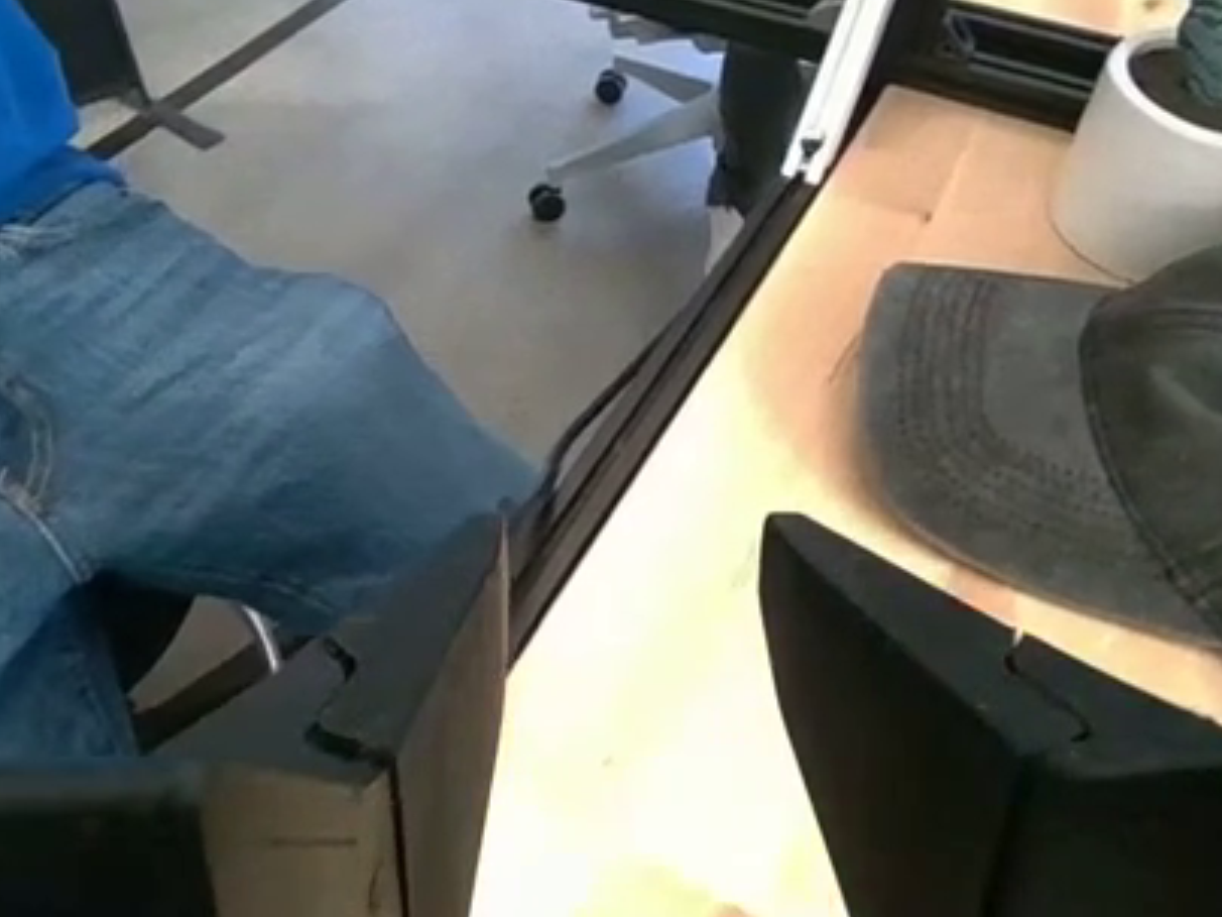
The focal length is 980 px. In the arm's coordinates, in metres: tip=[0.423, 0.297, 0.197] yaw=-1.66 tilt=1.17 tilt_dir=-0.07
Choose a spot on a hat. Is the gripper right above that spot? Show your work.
Hat: at (1166, 446)
Spot straight below the gripper: below the image
Error right in the image: about 0.176 m
Error up in the image: about 0.146 m
Image right, in the arm's axes = (cos(yaw), sin(yaw)) = (cos(-1.66), sin(-1.66)) = (-0.089, -0.996)
Image up, in the arm's axes = (-sin(yaw), cos(yaw)) = (0.996, -0.089)
Move = error right * image right + error up * image up = 0.176 * (-0.089, -0.996) + 0.146 * (0.996, -0.089) = (0.130, -0.188) m
New position = tip + move = (0.423, 0.297) + (0.130, -0.188) = (0.553, 0.109) m
Distance to move = sqrt(0.130^2 + (-0.188)^2) = 0.229 m
Lined up (within 0.02 m)? 0.229 >= 0.02, so no
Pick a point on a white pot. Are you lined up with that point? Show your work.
White pot: at (1175, 186)
Spot straight below the gripper: below the image
Error right in the image: about 0.230 m
Error up in the image: about 0.273 m
Image right, in the arm's axes = (cos(yaw), sin(yaw)) = (cos(-1.66), sin(-1.66)) = (-0.089, -0.996)
Image up, in the arm's axes = (-sin(yaw), cos(yaw)) = (0.996, -0.089)
Move = error right * image right + error up * image up = 0.230 * (-0.089, -0.996) + 0.273 * (0.996, -0.089) = (0.251, -0.253) m
New position = tip + move = (0.423, 0.297) + (0.251, -0.253) = (0.674, 0.044) m
Distance to move = sqrt(0.251^2 + (-0.253)^2) = 0.356 m
Lined up (within 0.02 m)? 0.356 >= 0.02, so no
